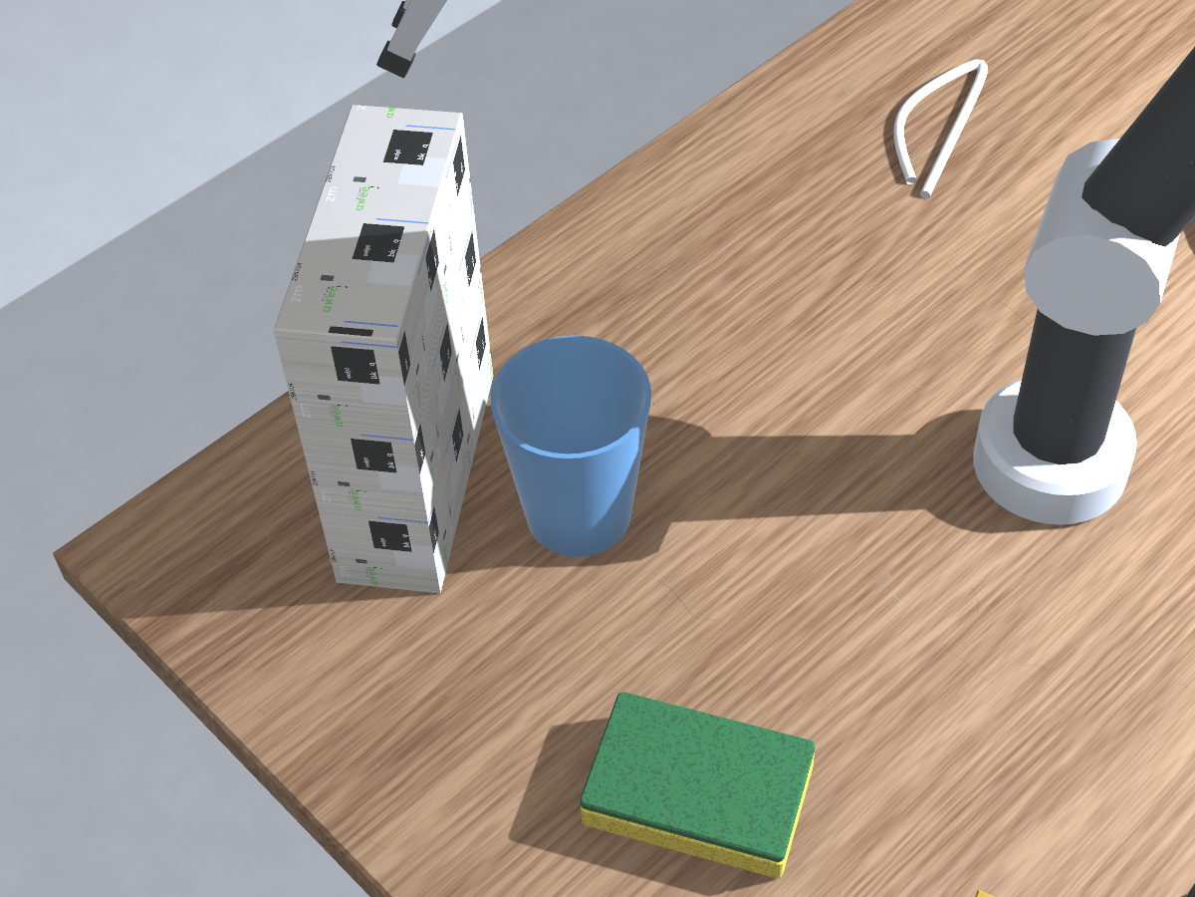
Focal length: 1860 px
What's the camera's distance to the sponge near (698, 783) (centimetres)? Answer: 92.0 cm
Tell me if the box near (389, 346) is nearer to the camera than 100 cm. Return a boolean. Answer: true
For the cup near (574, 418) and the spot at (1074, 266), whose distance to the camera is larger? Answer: the cup near (574, 418)
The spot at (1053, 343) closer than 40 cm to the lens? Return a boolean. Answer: false
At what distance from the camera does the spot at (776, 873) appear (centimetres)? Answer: 90.8 cm
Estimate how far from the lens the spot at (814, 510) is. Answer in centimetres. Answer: 105.4 cm
